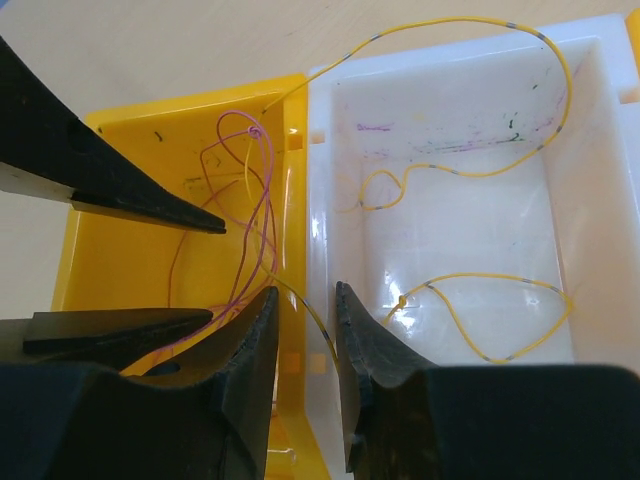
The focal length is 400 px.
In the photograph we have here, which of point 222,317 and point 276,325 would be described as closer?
point 276,325

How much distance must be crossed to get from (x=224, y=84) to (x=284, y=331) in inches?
8.46

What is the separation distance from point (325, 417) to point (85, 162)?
0.105 metres

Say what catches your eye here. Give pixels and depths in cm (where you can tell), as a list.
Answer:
- thin yellow cable (479, 175)
- adjoining white bin (450, 50): 15.9 cm

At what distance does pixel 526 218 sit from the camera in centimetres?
20.3

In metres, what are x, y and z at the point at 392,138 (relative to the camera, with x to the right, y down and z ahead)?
(0.037, -0.055, 0.209)

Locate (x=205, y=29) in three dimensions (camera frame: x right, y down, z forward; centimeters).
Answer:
(-9.1, -16.6, 30.5)

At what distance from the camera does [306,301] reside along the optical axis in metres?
0.139

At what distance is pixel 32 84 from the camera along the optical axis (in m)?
0.077

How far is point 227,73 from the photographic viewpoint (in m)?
0.287

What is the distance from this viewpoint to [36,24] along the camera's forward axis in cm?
36.5

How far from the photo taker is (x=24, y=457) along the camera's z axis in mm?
30

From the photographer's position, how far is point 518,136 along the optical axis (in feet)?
0.657

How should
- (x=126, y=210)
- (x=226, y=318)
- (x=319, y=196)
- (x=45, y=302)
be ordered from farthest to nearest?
(x=45, y=302), (x=226, y=318), (x=319, y=196), (x=126, y=210)

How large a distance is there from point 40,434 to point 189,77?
0.310 meters

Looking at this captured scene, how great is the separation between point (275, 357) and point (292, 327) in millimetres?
15

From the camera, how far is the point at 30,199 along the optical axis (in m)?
0.309

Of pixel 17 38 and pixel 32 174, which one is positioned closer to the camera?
pixel 32 174
